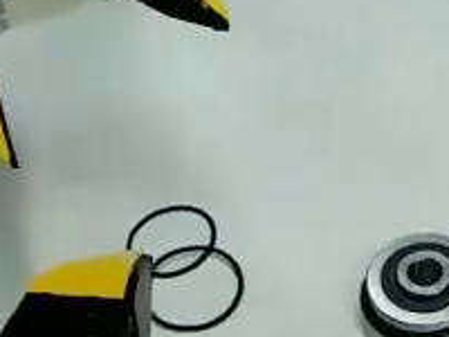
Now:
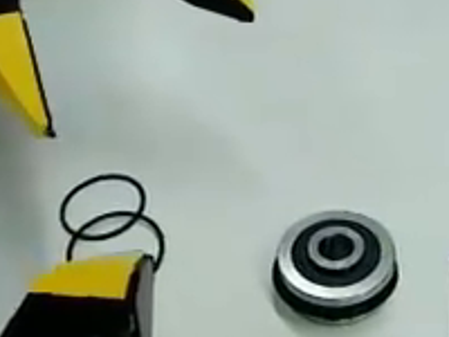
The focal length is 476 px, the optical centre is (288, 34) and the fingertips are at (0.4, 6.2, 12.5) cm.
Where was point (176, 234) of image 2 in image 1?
[245, 265]
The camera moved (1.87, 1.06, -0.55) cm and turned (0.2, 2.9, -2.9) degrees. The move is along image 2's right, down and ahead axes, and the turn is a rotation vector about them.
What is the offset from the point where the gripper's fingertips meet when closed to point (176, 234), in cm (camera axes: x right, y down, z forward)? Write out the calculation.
Match in image 1: (245, 265)
Lens distortion: too large to triangulate
Depth by eye ≈ 18.4 cm
Right of the camera ≈ -4.7 cm
Down from the camera ≈ 8.5 cm
From the fingertips = (right, down, depth) − fingertips = (-4.7, 8.5, 18.4) − (0.4, 6.2, 12.5) = (-5.1, 2.3, 5.9) cm
Between the fingers? no
